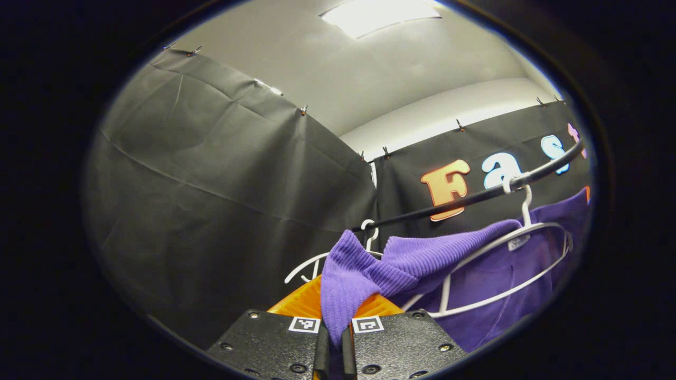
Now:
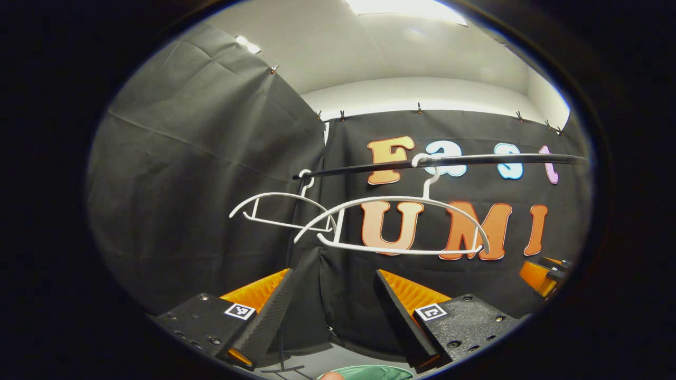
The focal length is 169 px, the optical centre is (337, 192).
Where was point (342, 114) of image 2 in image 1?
[385, 150]
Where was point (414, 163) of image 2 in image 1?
[506, 188]
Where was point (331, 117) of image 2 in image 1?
[375, 156]
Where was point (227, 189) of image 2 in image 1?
[279, 248]
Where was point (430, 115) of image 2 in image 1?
[472, 130]
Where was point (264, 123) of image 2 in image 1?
[309, 171]
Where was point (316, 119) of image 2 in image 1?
[360, 160]
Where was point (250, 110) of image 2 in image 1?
[291, 158]
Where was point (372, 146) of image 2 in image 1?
[426, 179]
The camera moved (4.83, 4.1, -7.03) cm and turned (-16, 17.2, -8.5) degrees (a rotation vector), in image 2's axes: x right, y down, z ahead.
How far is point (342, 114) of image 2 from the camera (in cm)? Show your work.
Match in image 1: (385, 150)
Lens distortion: too large to triangulate
Depth by eye ≈ 116.8 cm
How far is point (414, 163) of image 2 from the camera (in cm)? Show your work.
Match in image 1: (506, 188)
Lens distortion: too large to triangulate
Depth by eye ≈ 27.3 cm
